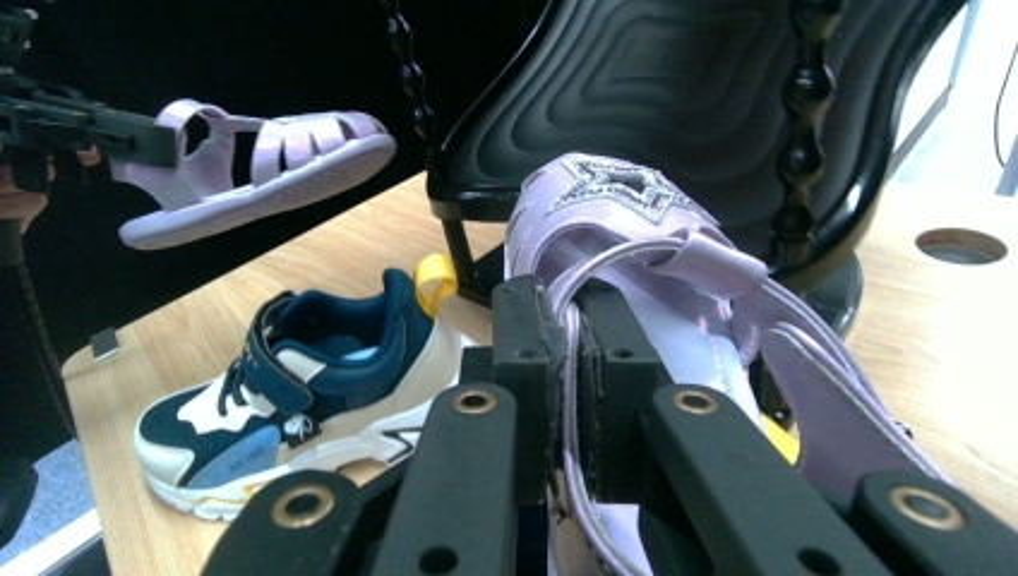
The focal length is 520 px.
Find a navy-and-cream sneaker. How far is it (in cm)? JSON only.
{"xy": [315, 402], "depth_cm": 27.3}
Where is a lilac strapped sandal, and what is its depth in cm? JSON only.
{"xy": [322, 150], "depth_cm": 30.3}
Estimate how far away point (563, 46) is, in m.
0.398
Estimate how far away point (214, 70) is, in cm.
104.2
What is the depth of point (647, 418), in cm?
7.7
